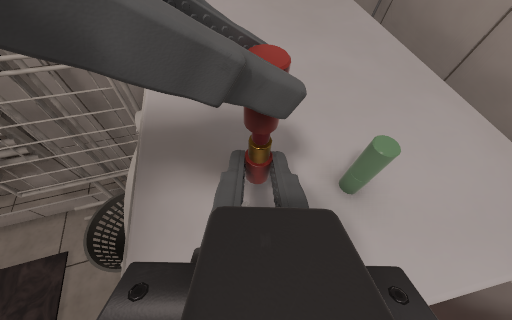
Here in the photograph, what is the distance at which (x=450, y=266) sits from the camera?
172 mm

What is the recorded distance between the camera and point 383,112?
0.272 metres

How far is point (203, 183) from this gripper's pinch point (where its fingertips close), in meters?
0.068

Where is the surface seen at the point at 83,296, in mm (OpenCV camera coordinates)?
(-694, 550, 822)

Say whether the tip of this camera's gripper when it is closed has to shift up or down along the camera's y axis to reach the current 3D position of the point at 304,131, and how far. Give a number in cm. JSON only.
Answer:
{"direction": "up", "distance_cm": 3.4}

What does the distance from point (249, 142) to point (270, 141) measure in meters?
0.014

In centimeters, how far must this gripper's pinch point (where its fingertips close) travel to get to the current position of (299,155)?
7.5

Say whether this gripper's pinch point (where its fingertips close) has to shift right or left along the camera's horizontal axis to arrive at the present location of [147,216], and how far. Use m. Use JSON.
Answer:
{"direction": "left", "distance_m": 0.099}

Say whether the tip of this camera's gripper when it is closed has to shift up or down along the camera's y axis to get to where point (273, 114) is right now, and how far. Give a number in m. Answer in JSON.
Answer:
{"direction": "up", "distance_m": 0.019}

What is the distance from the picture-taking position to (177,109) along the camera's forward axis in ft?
0.845

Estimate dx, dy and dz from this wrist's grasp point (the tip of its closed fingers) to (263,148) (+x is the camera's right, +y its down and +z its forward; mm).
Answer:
(3, -7, -37)

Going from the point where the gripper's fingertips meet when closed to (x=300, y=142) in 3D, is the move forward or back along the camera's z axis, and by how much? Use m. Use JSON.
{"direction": "forward", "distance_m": 0.069}

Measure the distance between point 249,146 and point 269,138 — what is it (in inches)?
0.60

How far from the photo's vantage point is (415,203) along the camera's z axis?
0.202 metres

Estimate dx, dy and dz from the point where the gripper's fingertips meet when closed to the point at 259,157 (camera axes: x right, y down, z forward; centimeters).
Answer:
(0.1, -0.2, -3.0)

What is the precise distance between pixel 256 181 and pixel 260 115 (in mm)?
71

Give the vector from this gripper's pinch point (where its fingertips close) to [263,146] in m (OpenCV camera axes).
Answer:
(0.003, -0.009, -0.036)

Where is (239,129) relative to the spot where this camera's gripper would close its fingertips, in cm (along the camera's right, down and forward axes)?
(-2.1, -3.6, 7.6)

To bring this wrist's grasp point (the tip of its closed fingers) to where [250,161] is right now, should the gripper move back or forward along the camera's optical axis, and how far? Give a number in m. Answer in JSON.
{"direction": "back", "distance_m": 0.022}

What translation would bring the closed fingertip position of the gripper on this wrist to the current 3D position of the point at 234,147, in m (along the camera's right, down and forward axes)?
(-0.026, -0.014, 0.061)
